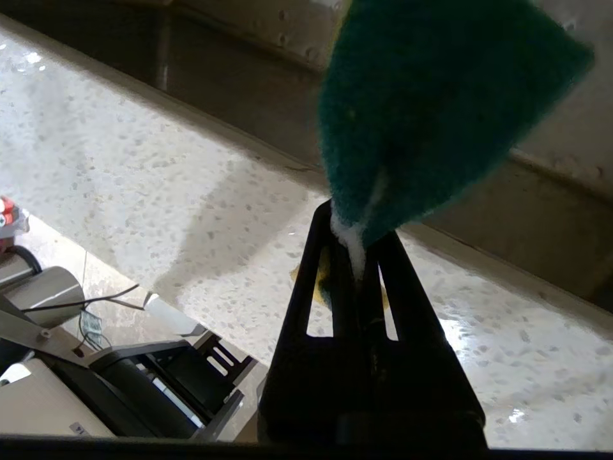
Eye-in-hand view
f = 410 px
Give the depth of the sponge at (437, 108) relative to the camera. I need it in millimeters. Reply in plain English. The range from the camera to the sponge at (437, 108) is 91mm.
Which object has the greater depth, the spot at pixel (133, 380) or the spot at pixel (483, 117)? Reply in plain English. Of the spot at pixel (133, 380) and the spot at pixel (483, 117), the more distant from the viewpoint is the spot at pixel (133, 380).
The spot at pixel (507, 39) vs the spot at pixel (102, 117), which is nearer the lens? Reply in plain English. Of the spot at pixel (507, 39) and the spot at pixel (102, 117), the lower depth value goes to the spot at pixel (507, 39).
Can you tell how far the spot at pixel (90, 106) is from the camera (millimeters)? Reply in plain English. Looking through the camera, the spot at pixel (90, 106) is about 204mm away.
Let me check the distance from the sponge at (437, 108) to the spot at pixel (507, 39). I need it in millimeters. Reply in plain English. Going straight from the sponge at (437, 108) to the spot at pixel (507, 39) covers 20mm.
